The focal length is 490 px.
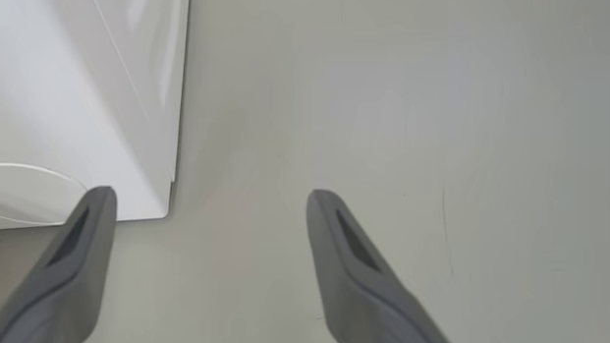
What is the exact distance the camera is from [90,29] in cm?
25.8

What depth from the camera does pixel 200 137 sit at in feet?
1.58

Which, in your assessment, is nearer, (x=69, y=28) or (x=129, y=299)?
(x=69, y=28)

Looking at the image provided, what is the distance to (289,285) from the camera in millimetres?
400

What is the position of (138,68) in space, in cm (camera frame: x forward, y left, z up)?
(34.1, 12.3, 7.7)

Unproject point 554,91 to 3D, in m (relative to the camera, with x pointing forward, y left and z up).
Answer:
(0.485, -0.222, 0.074)

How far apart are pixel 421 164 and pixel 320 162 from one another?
8.6cm

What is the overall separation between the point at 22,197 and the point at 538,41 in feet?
1.66

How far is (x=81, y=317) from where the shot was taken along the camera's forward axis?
0.241 ft

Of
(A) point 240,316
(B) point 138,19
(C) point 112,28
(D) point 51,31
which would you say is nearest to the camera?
(D) point 51,31

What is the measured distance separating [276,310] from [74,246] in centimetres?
32.7

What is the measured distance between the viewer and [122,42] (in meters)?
0.31

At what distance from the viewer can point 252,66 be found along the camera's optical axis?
1.732 ft

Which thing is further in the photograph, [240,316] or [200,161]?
[200,161]

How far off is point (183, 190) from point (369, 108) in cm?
19.7

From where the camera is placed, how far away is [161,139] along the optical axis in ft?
1.33

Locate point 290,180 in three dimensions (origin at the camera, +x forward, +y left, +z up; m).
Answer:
(0.451, 0.014, -0.008)

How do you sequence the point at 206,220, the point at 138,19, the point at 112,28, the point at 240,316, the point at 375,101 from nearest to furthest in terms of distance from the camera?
1. the point at 112,28
2. the point at 138,19
3. the point at 240,316
4. the point at 206,220
5. the point at 375,101

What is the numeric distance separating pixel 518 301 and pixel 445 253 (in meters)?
0.06

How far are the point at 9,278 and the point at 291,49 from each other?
37.1 centimetres

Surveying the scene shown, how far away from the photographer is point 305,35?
21.52 inches

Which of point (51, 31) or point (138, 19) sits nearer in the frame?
point (51, 31)

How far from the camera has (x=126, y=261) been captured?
1.362ft
